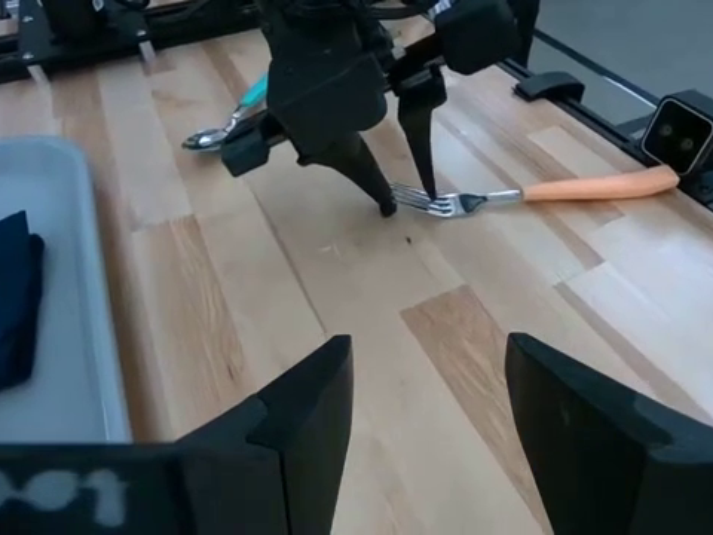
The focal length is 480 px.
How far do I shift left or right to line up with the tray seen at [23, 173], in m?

left: 0.293 m

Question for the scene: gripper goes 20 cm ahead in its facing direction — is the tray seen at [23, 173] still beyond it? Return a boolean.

true

